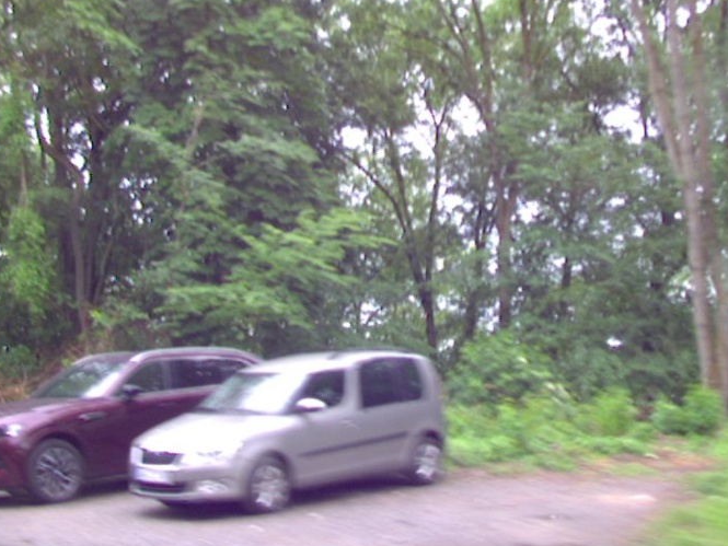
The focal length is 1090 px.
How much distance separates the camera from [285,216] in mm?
24967

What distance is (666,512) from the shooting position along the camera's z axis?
10.5m

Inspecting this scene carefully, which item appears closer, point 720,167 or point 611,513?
point 611,513

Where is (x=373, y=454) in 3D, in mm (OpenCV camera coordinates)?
(104, 1976, 12106)

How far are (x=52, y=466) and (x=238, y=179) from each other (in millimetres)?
15623

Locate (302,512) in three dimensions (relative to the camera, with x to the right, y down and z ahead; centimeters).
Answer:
(-65, 245, 1132)

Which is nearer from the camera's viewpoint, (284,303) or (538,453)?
(538,453)

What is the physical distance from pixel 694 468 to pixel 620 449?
1849mm

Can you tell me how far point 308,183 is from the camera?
26123 mm

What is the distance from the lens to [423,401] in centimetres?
1268

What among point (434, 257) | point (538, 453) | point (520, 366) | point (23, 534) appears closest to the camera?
point (23, 534)

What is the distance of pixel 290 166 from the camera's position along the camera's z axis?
2461 cm

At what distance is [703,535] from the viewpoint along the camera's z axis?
7691 mm

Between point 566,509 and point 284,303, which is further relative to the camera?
point 284,303

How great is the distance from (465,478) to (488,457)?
1316 mm

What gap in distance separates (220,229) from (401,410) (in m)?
13.4

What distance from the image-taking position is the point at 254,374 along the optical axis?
1230cm

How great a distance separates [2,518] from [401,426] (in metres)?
4.52

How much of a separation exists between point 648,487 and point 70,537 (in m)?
6.17

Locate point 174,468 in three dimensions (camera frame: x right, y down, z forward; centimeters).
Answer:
(-187, 188, 1064)

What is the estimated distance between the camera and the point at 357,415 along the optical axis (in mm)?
11888

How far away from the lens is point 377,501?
11.9m

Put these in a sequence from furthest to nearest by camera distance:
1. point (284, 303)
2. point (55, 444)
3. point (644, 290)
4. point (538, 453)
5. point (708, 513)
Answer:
point (644, 290), point (284, 303), point (538, 453), point (55, 444), point (708, 513)
